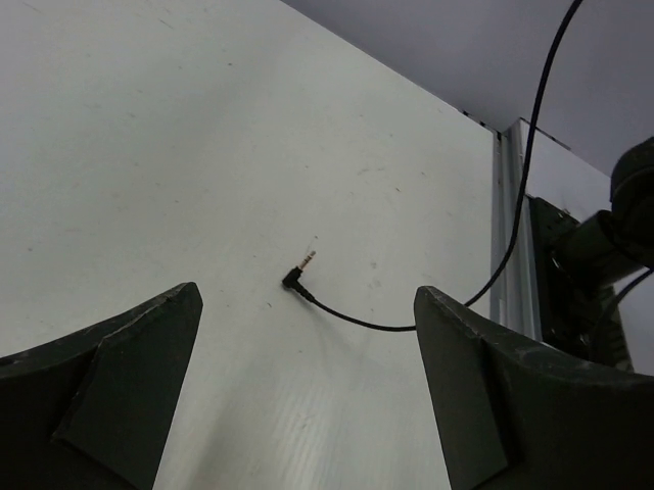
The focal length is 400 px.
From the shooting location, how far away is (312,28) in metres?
0.494

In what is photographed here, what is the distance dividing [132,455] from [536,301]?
34.8 centimetres

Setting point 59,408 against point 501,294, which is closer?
point 59,408

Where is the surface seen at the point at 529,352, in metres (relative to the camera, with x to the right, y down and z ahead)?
(0.044, 0.022, 0.083)

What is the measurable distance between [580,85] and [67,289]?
2.109 feet

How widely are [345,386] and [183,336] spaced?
128 mm

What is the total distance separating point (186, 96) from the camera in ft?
1.064

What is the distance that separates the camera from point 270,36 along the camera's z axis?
439 millimetres

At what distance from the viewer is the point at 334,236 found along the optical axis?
303 millimetres

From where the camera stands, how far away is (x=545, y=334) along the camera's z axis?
1.075 feet

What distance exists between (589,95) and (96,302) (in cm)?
64.6

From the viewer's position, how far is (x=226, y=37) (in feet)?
1.314

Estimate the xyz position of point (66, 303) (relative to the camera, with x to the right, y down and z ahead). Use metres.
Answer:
(-0.126, 0.027, 0.198)

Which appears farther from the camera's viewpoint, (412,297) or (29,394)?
(412,297)

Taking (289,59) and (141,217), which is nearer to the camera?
(141,217)

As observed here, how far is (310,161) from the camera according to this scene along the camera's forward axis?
34.1cm

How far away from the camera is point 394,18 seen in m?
0.538

